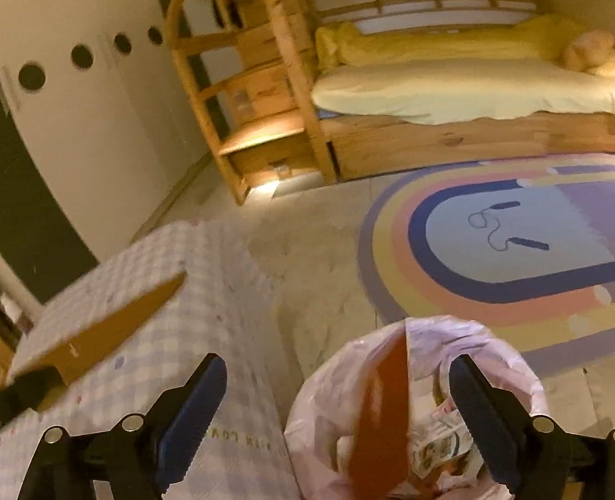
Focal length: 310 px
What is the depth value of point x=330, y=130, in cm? 116.2 cm.
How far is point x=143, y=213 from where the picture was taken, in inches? 63.6 in.
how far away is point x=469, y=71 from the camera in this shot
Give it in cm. 108.1 cm.
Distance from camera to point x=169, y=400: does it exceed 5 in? Nope.
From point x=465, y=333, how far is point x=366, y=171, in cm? 101.8 cm.
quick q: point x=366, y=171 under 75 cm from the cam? Nope.
